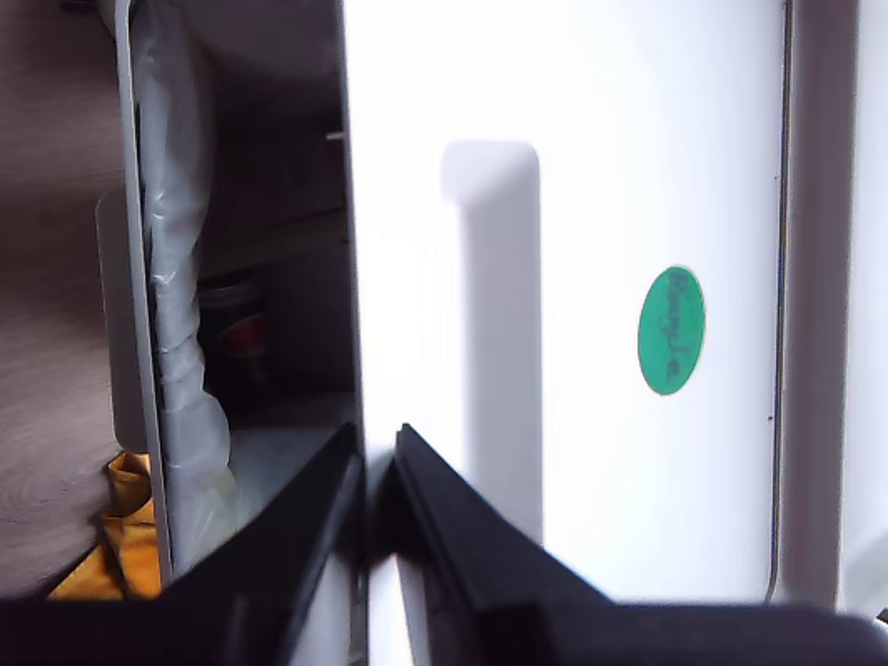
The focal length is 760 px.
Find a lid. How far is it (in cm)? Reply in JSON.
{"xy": [571, 219], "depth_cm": 18.1}
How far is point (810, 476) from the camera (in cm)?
25.6
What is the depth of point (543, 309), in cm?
17.5
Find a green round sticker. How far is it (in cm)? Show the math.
Location: (668, 331)
Endpoints: (662, 395), (680, 267)
Span in pixels = sqrt((680 - 662)^2 + (395 - 267)^2) = 129 px
True span: about 3.6 cm
Distance = focal length * true span / span in pixels = 760 * 3.6 / 129 = 21.2 cm
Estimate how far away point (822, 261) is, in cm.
25.0
